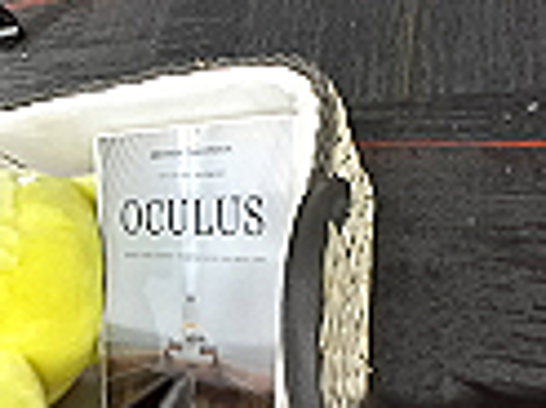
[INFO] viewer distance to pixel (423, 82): 39.9 cm.
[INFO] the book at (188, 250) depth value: 28.1 cm.
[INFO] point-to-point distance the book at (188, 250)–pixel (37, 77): 52.7 cm.
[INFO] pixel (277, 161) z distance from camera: 25.4 cm.
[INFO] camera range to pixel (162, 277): 29.1 cm.
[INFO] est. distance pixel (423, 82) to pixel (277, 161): 22.8 cm.
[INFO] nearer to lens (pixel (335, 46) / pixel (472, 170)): Pixel (472, 170).
